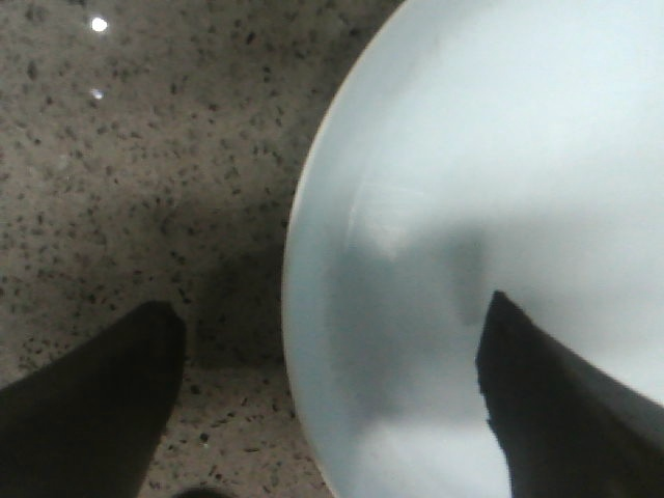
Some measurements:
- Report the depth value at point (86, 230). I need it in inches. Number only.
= 5.0
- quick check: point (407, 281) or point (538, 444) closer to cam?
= point (538, 444)
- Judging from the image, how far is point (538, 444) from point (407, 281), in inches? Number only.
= 2.0
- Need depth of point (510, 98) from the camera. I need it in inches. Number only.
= 5.1
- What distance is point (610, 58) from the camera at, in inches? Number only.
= 5.1
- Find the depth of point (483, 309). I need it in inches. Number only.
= 5.3
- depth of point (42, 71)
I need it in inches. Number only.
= 4.8
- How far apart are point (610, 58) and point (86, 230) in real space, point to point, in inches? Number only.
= 5.5
